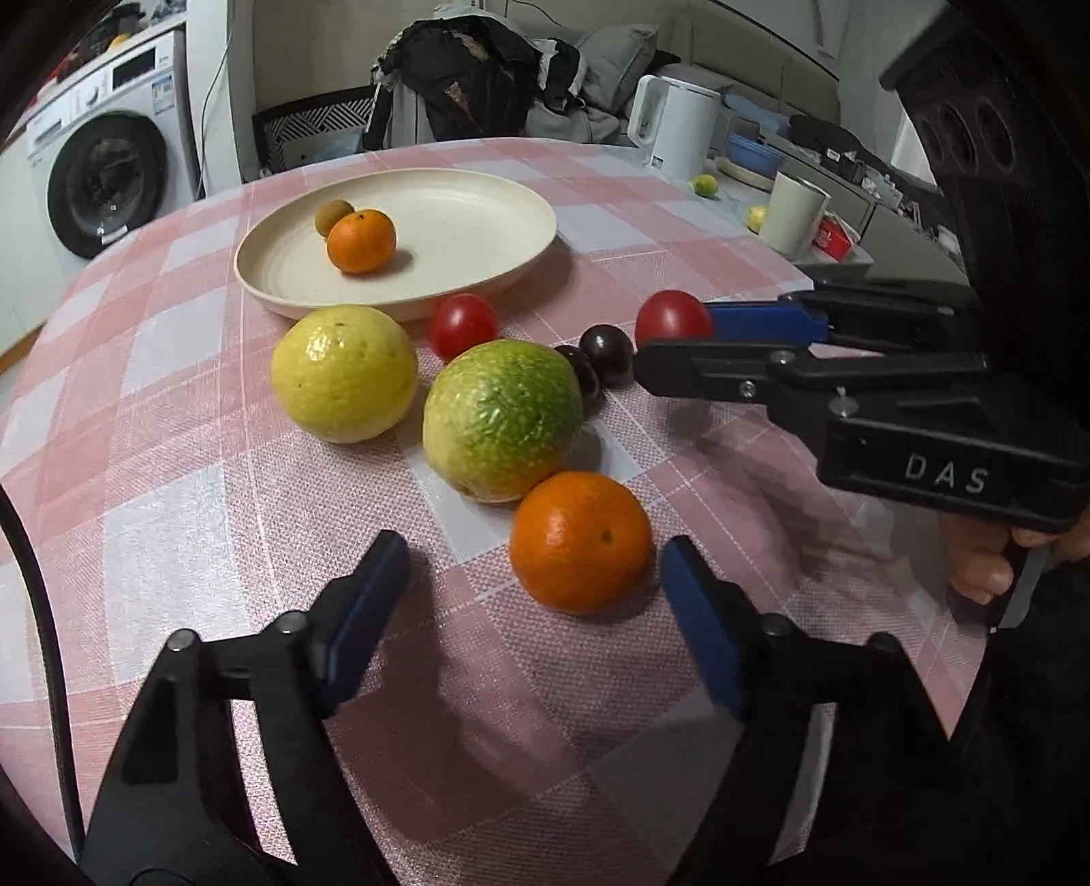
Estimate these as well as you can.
Input: I'm about to grab the loose mandarin seen at (581,540). How wide is it? A rough figure will do. Don't use digits.
Output: thirty-nine millimetres
Input: Taking depth into account, what's the distance between the cream plate seen at (477,225) and the red tomato seen at (464,324)? A rough figure will do. Don't use digits.
Output: one hundred forty millimetres
Input: How far is the yellow fruit seen at (345,373) from me, looking through this camera? A rough figure will do. Don't use digits.
Output: one hundred seventeen millimetres
